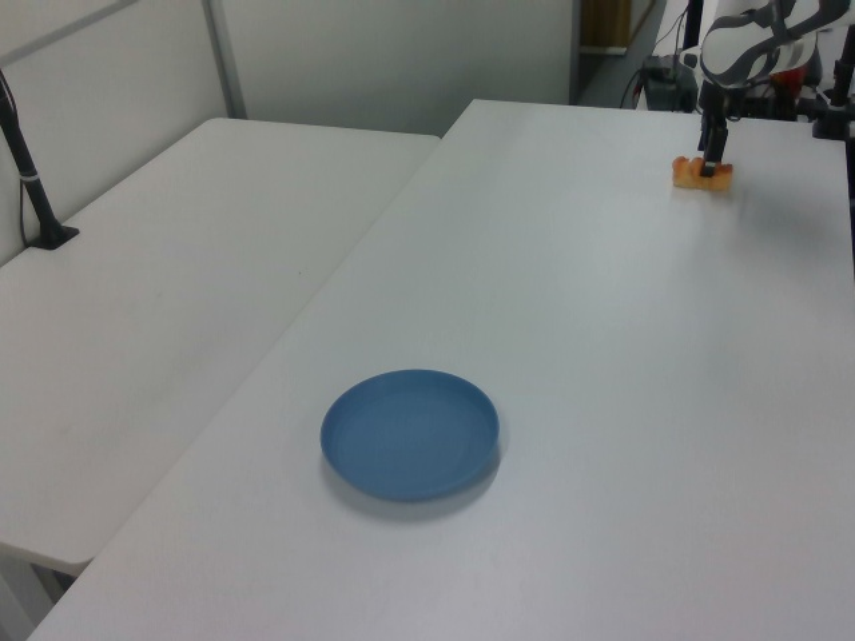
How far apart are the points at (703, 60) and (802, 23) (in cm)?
17.5
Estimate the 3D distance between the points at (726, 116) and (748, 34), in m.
0.25
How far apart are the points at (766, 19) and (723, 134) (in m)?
0.28
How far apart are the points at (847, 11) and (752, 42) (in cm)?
13.9
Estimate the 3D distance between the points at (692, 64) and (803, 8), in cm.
32.2
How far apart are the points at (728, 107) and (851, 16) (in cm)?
33.6
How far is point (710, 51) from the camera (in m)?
1.25
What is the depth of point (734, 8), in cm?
129.9
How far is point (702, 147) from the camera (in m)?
1.55
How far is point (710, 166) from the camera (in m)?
1.47
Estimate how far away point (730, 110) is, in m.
1.41
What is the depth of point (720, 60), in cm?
123.5
